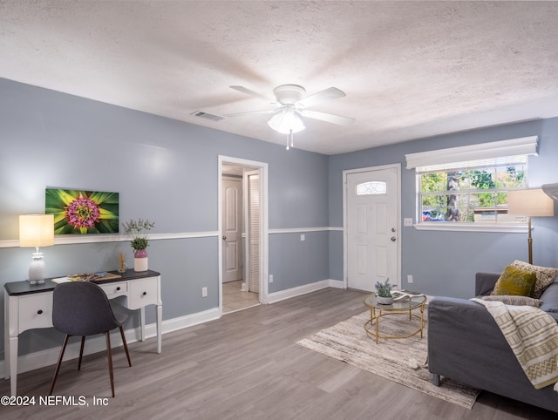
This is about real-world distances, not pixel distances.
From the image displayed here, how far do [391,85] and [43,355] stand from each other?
12.7 ft

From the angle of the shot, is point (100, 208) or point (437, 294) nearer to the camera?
point (100, 208)

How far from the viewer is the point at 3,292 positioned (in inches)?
102

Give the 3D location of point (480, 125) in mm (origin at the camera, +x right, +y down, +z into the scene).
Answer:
(2589, -1079, 3990)

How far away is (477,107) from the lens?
332 centimetres

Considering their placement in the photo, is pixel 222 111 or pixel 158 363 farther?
pixel 222 111

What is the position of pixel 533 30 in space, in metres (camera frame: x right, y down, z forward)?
(1.59, -1.12, 1.95)

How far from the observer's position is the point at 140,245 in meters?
3.15

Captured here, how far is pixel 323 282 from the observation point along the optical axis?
568 cm

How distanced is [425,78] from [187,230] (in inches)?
116

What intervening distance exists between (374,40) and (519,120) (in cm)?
283

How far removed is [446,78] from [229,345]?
321 centimetres

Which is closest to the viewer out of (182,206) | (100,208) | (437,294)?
(100,208)

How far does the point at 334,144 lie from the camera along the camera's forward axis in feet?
16.3

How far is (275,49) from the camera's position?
2.15 meters

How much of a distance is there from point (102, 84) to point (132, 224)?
1.37 meters

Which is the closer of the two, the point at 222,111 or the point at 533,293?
the point at 533,293

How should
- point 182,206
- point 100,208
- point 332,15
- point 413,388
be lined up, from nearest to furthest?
point 332,15 < point 413,388 < point 100,208 < point 182,206

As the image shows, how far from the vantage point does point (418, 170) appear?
4746 mm

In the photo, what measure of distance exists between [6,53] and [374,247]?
4962 mm

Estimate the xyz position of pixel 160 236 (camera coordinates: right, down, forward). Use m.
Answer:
(-1.34, 0.30, 3.52)

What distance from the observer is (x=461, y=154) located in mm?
4262

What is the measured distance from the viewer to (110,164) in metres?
3.17
